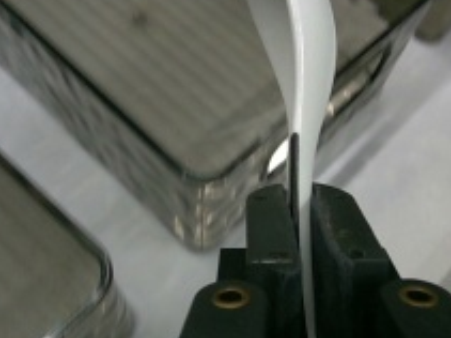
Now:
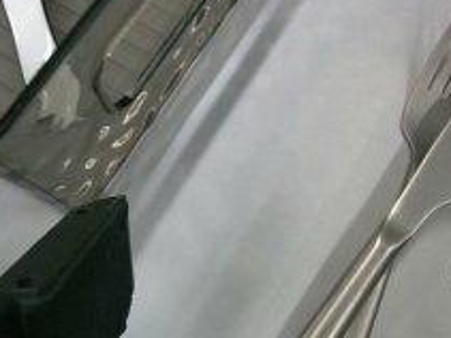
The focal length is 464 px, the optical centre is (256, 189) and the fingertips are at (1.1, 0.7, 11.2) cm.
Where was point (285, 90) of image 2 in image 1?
[375, 195]
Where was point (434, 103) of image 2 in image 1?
out of view
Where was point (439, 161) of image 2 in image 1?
out of view
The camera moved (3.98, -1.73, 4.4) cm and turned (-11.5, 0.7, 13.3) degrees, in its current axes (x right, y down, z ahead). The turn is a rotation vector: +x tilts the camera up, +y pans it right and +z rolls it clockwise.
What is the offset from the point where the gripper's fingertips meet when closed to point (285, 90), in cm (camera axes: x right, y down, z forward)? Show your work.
Match in image 1: (375, 195)
Lens distortion: small
Without the rotation = (375, 195) rotated by (11.5, -0.7, -13.3) degrees = (359, 74)
Parallax in x = 359 - 285 = 74 px
Pixels from centre = 359 - 256 = 103 px
Depth = (focal length · move right - pixels from centre · move ahead) / parallax = (464 · 3.98 - 103 · 4.4) / 74 = (1846.72 - 453.2) / 74 = 1393.52 / 74 = 18.8 cm
Right of the camera = (x - centre x) · depth / focal length = (285 - 256) · 18.8 / 464 = 1.2 cm
Down from the camera = (y - centre y) · depth / focal length = (90 - 189) · 18.8 / 464 = -4.0 cm
From the fingertips = (right, down, depth) - fingertips = (1.2, -4.0, 18.8) - (1.1, 0.7, 11.2) = (0.1, -4.7, 7.6) cm
Would closing now pinch that exact spot? no
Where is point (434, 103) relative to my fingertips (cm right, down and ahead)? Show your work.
Match in image 1: out of view, so can't triangulate
Depth by eye ≈ 18.7 cm
Right of the camera = (x - centre x) · depth / focal length = (434 - 256) · 18.7 / 464 = 7.2 cm
Down from the camera = (y - centre y) · depth / focal length = (103 - 189) · 18.7 / 464 = -3.5 cm
From the fingertips = (right, down, depth) - fingertips = (7.2, -3.5, 18.7) - (1.1, 0.7, 11.2) = (6.1, -4.2, 7.5) cm
Would closing now pinch that exact spot? no
